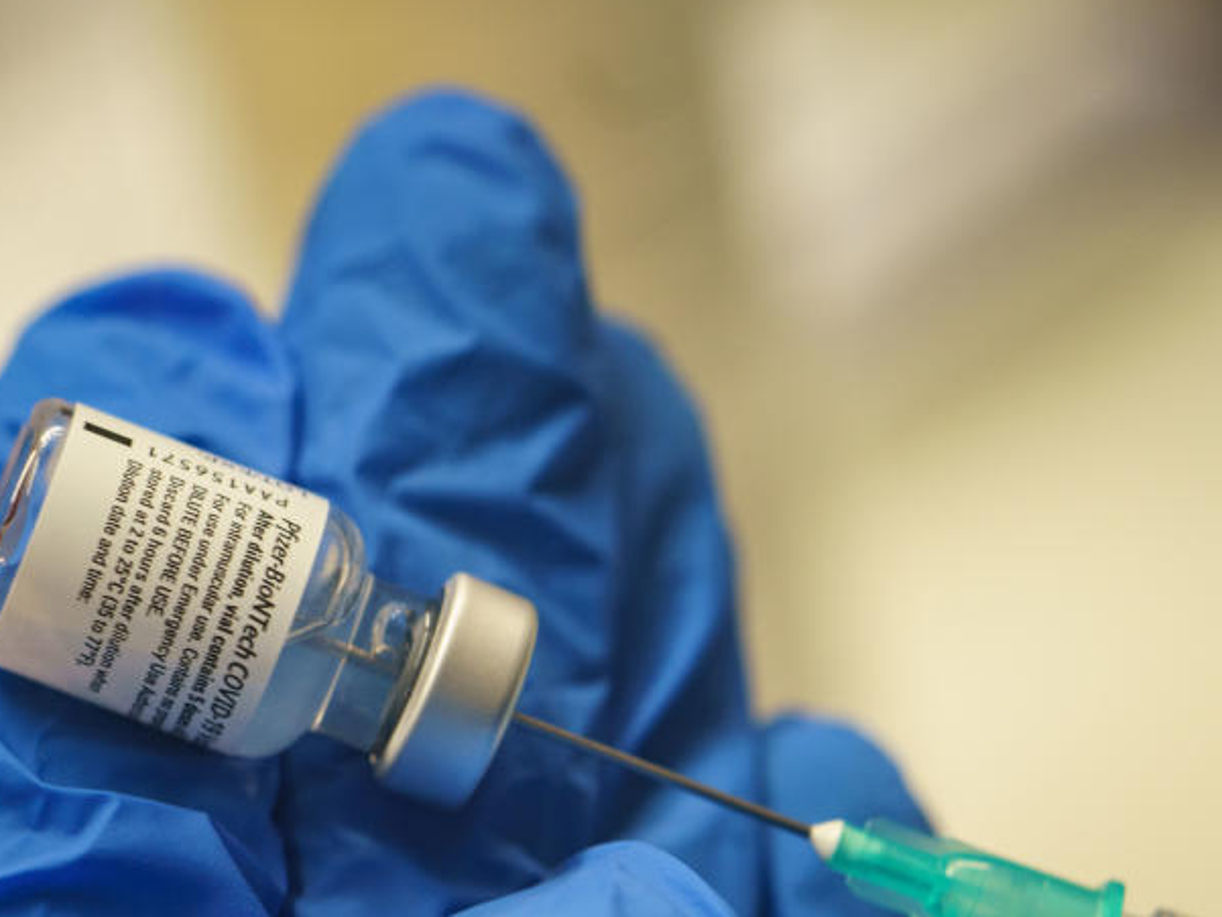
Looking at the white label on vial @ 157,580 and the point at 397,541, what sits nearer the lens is the white label on vial @ 157,580.
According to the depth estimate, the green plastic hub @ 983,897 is 14.6 centimetres from the camera.
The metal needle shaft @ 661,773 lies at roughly 15.4 centimetres from the camera.
